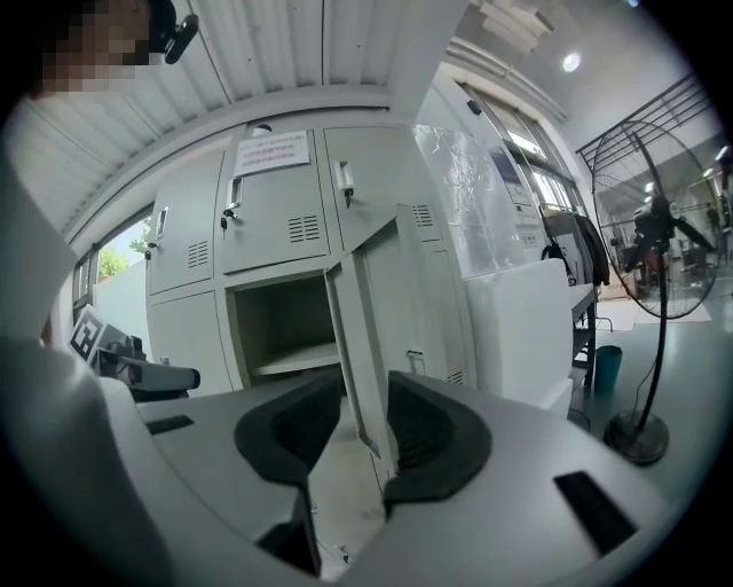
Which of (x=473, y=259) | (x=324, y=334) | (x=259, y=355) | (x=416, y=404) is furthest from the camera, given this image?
(x=324, y=334)

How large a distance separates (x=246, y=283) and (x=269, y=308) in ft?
1.068

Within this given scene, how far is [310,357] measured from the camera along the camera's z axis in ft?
1.449

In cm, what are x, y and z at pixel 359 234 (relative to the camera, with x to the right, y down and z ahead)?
(-1.5, -12.9, 39.6)

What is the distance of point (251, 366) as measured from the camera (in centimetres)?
38.0

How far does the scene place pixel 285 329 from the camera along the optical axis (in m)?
0.695

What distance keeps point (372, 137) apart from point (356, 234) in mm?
345

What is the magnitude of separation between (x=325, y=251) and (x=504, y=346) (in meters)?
0.508

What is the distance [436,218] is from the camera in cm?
43.3

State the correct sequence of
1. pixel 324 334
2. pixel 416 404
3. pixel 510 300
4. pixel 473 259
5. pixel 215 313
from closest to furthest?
pixel 416 404, pixel 215 313, pixel 510 300, pixel 473 259, pixel 324 334

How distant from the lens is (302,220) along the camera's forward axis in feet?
1.237

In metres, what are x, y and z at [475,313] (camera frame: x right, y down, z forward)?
(0.301, 0.067, 0.421)

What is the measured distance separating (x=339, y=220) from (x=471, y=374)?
53.1 cm

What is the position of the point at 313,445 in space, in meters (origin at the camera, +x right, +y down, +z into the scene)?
(-0.026, 0.079, 0.067)

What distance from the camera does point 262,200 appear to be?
36.4 centimetres

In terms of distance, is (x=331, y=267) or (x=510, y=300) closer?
(x=331, y=267)

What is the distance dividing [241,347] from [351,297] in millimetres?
316

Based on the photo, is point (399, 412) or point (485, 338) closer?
point (399, 412)

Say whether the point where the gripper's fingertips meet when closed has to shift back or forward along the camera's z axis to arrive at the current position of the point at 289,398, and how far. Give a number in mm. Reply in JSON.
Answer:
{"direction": "back", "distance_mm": 42}

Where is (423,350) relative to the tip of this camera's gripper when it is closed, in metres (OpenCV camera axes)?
(0.061, 0.004, 0.044)

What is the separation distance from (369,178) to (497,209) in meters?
0.573

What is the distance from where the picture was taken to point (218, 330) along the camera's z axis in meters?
0.326

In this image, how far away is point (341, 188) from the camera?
400mm

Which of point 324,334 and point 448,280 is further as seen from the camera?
point 324,334

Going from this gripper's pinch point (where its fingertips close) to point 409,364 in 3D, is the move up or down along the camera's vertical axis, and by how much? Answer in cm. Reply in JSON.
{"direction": "down", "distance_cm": 3.7}

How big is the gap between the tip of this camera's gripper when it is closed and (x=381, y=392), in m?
0.174

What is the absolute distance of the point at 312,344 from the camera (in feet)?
1.973
